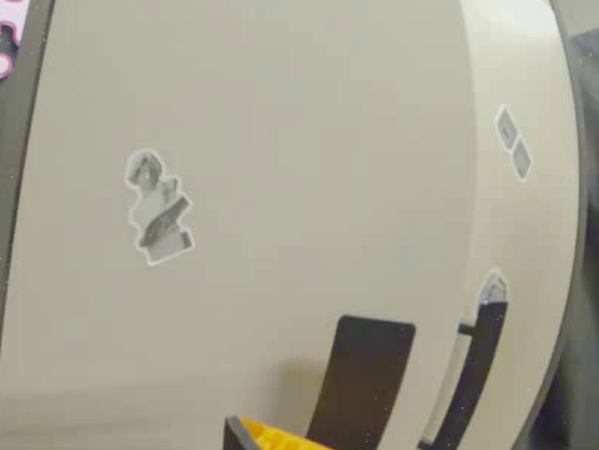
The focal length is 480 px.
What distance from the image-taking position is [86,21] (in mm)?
260

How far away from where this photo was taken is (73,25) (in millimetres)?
260

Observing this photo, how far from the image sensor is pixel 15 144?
0.257 m

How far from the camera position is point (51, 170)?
9.98 inches

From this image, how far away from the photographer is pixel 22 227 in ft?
0.827

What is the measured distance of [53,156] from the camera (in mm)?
254

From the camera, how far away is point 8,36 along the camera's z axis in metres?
0.710
